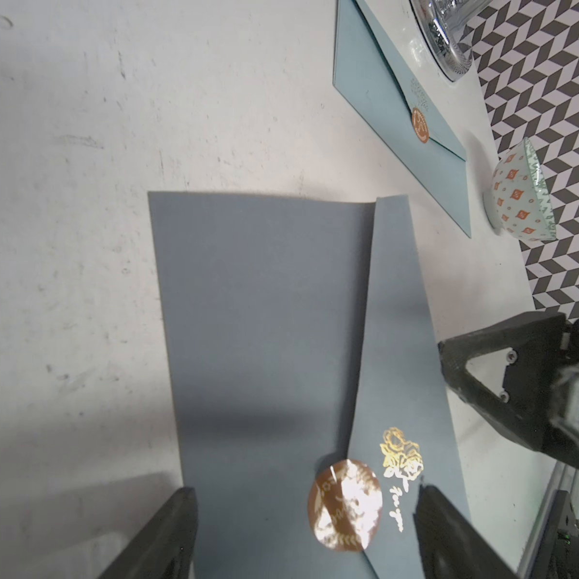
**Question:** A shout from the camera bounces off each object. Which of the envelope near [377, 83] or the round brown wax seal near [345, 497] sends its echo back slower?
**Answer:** the envelope

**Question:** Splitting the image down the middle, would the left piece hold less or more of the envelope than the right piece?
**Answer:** less

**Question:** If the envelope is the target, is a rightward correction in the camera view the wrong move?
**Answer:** no

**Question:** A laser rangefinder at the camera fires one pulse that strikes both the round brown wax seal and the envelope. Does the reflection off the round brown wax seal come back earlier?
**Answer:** yes

